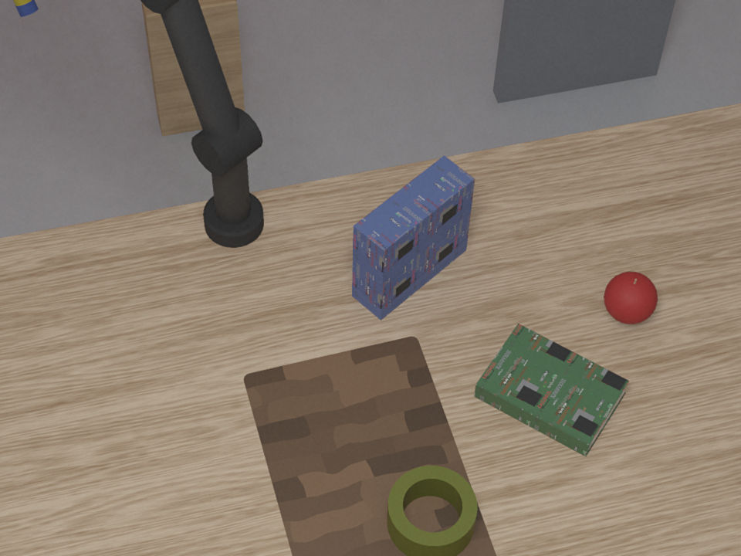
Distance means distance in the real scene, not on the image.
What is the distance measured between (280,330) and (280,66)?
162.8 centimetres

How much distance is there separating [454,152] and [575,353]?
1.476 m

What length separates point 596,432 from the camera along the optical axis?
6.564 feet

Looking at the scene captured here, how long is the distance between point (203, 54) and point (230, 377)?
1.454 ft

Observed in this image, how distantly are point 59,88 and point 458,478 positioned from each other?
198.5 centimetres

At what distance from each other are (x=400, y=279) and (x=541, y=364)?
0.748 feet

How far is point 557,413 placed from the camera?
201.6 cm

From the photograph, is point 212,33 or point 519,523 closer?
point 519,523

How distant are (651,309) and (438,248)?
1.014 feet

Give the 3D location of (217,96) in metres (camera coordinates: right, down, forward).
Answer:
(-0.203, -0.240, 2.003)

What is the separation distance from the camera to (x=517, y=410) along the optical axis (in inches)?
79.85

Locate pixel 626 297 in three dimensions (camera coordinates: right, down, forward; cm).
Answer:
(35.5, 2.7, 209.2)

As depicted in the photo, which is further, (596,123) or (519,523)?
(596,123)

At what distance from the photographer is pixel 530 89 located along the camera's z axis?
3570 millimetres

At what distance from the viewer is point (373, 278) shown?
81.69 inches

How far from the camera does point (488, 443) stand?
202.4 centimetres

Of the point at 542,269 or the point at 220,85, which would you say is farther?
the point at 542,269

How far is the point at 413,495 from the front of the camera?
195.8 cm

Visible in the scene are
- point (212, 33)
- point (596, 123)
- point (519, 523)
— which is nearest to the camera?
point (519, 523)

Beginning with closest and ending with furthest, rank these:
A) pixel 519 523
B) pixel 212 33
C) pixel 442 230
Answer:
pixel 519 523
pixel 442 230
pixel 212 33

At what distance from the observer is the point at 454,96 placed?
3594 mm

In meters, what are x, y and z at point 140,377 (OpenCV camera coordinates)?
(-0.316, 0.136, 2.074)

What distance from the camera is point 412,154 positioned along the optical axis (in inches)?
137.25
